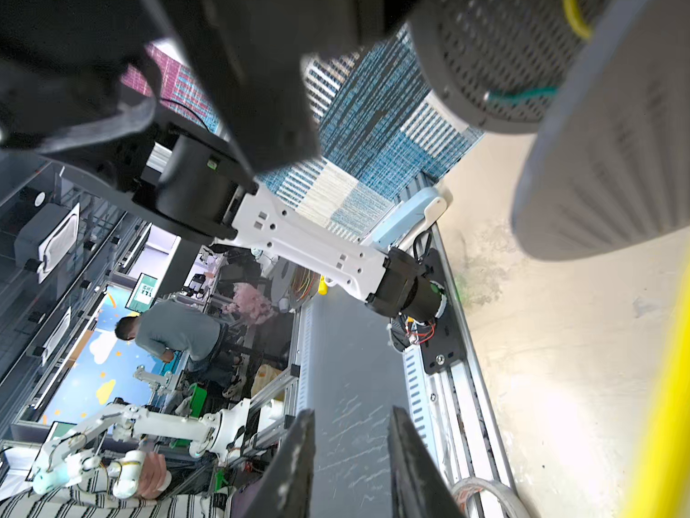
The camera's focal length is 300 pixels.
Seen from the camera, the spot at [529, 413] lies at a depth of three hundred twenty-two millimetres.
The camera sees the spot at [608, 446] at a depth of two hundred sixty millimetres.
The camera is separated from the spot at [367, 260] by three hundred seventy-one millimetres.
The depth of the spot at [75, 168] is one hundred eighty-eight millimetres.
